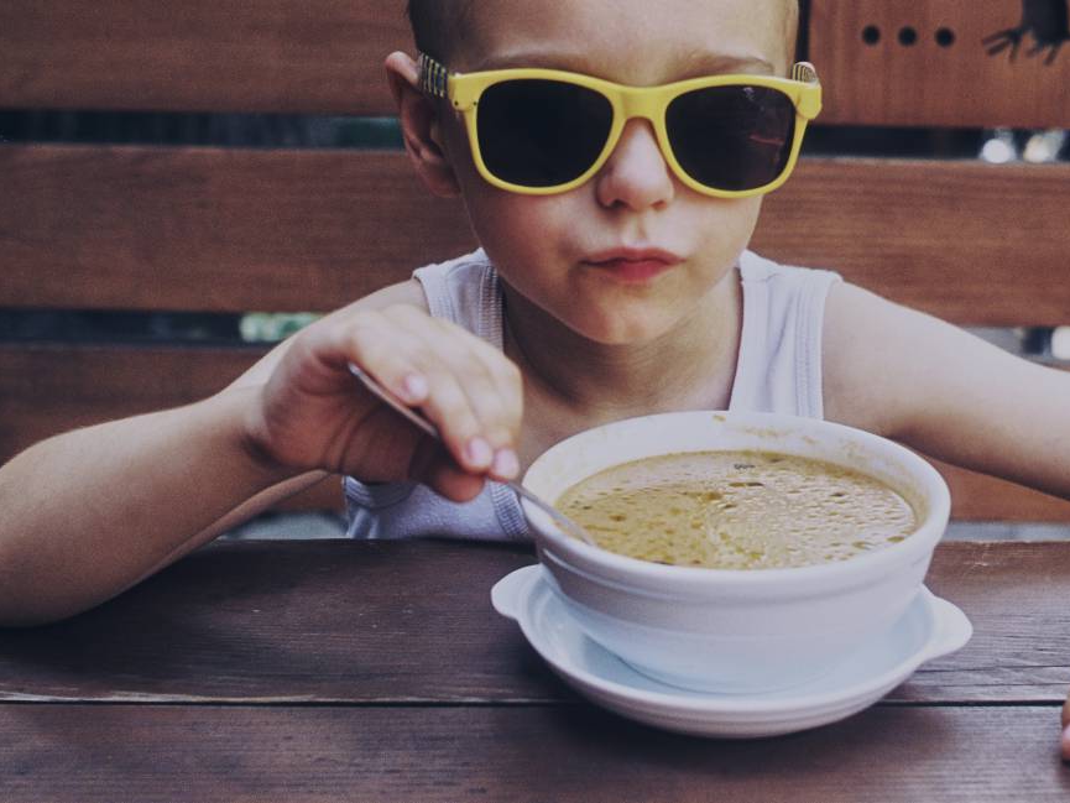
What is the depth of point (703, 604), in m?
0.43
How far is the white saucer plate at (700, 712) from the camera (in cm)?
45.7
